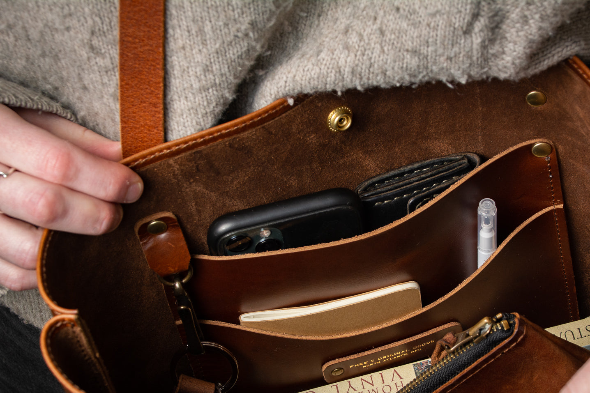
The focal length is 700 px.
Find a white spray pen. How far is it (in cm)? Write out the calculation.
Location: (486, 230)
Opposite edges: (480, 266), (488, 198)
Apparent span = sqrt((488 - 480)**2 + (266 - 198)**2) = 68 px
Actual span ~ 3.5 cm
Depth = focal length * actual span / apparent span = 700 * 3.5 / 68 = 36.0 cm
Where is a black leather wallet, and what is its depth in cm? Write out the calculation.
Location: (411, 187)
Opposite edges: (363, 209), (478, 156)
Apparent span = sqrt((478 - 363)**2 + (209 - 156)**2) = 127 px
Actual span ~ 6.4 cm
Depth = focal length * actual span / apparent span = 700 * 6.4 / 127 = 35.3 cm
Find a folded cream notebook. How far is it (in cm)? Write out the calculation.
Location: (340, 312)
Opposite edges: (241, 324), (420, 300)
Apparent span = sqrt((420 - 241)**2 + (324 - 300)**2) = 181 px
Actual span ~ 9.3 cm
Depth = focal length * actual span / apparent span = 700 * 9.3 / 181 = 36.0 cm
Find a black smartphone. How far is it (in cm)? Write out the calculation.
Location: (288, 223)
Opposite edges: (208, 239), (361, 209)
Apparent span = sqrt((361 - 208)**2 + (239 - 209)**2) = 156 px
Actual span ~ 7.6 cm
Depth = focal length * actual span / apparent span = 700 * 7.6 / 156 = 34.1 cm
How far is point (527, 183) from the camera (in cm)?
36.4
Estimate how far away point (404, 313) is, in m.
0.372
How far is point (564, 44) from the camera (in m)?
0.316
